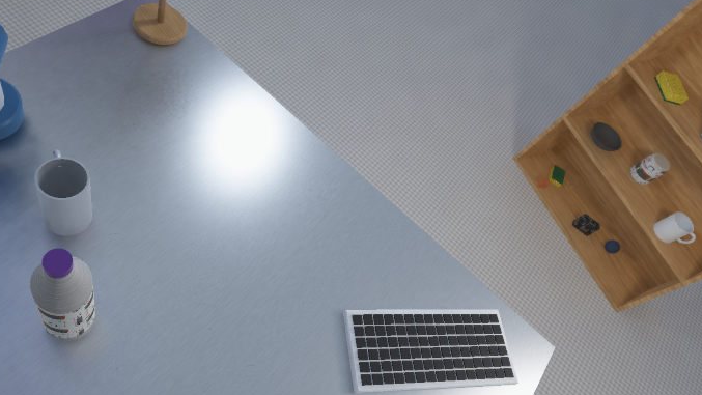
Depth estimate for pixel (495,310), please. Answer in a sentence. It's about 96.7 centimetres away.
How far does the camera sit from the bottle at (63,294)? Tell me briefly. Around 56.3 centimetres.
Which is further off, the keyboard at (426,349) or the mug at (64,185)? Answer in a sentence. That would be the keyboard.
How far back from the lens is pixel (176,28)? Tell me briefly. Estimated at 101.4 centimetres.
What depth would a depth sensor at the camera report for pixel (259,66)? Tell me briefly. Maybe 211.3 centimetres.
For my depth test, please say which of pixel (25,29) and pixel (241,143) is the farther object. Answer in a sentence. It would be pixel (25,29).
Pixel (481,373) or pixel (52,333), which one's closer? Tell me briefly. Closer: pixel (52,333)
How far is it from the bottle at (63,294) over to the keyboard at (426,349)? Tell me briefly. Around 55.9 centimetres.
